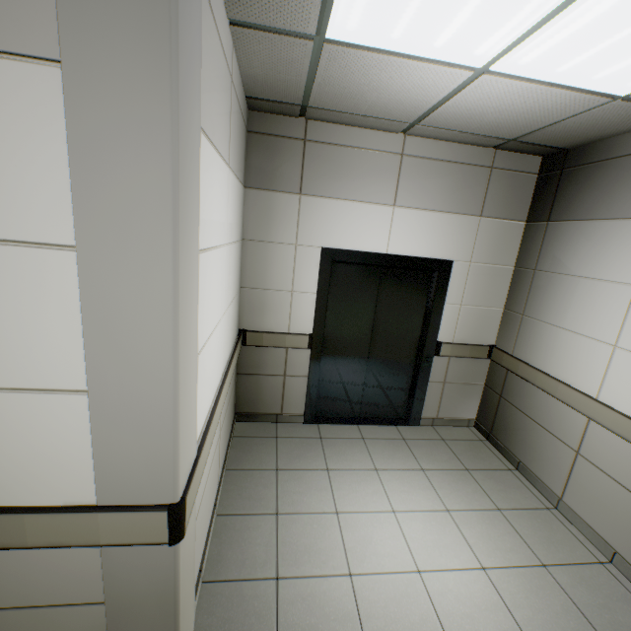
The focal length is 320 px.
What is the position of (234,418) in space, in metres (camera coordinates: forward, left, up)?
(3.63, 0.94, -1.19)

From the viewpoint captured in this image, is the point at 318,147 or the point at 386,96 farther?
the point at 318,147

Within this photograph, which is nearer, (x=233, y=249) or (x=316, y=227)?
(x=233, y=249)

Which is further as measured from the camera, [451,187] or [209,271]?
[451,187]

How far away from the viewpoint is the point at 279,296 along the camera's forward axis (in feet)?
11.3

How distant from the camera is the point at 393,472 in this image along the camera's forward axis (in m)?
3.18

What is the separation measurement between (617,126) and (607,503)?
9.78 ft

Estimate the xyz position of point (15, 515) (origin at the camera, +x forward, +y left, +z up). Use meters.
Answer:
(1.15, 1.09, -0.73)

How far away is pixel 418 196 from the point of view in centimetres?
334

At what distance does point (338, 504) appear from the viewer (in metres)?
2.73

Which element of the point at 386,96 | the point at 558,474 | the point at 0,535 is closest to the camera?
the point at 0,535

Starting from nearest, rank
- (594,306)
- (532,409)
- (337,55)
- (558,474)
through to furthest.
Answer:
(337,55), (594,306), (558,474), (532,409)

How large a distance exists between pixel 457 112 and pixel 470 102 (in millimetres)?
212

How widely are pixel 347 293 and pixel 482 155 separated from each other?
2014mm

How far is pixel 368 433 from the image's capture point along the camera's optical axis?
12.4ft

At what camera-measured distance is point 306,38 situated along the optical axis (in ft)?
5.89

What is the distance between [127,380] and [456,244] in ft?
11.3

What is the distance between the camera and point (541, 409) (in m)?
3.18

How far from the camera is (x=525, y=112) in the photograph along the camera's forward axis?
2.40 meters

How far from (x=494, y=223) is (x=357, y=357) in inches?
85.2

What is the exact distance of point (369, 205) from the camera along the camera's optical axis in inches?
130

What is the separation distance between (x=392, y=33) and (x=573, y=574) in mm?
3779

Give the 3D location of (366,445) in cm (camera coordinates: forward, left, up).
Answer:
(357, -57, -147)
